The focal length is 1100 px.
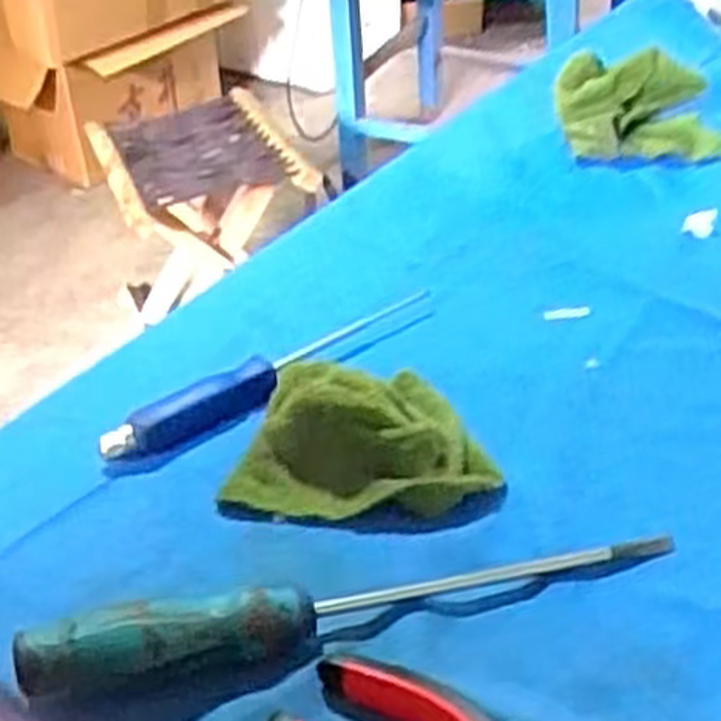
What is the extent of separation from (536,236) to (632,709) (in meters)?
0.334

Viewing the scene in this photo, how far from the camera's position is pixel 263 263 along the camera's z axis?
641mm

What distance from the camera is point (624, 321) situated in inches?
22.47

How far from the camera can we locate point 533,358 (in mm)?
552

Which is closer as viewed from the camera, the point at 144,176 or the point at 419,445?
the point at 419,445

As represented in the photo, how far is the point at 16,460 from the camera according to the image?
496mm

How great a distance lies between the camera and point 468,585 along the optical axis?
0.421 meters

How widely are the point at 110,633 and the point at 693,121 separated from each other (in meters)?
0.516

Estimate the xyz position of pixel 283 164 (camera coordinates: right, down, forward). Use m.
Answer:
(-0.108, -0.270, 1.534)

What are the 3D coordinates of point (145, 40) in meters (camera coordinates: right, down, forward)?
(-0.415, -0.613, 2.135)

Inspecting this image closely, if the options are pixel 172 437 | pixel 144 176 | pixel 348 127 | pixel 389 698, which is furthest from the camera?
pixel 348 127

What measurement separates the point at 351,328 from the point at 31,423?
0.559 feet

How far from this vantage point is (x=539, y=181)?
707mm

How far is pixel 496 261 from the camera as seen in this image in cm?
63.1

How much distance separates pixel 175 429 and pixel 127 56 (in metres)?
1.814

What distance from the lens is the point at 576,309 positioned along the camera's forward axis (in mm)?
584

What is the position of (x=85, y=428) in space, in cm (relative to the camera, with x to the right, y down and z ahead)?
(-12.9, 3.2, 50.8)

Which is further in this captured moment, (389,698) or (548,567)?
(548,567)

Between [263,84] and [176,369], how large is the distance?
2.161 metres

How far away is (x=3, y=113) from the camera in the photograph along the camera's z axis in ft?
7.501

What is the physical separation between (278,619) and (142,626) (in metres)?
0.049

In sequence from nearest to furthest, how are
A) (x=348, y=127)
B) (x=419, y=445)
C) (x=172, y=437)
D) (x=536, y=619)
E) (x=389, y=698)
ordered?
(x=389, y=698) → (x=536, y=619) → (x=419, y=445) → (x=172, y=437) → (x=348, y=127)

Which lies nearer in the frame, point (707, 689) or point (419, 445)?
point (707, 689)
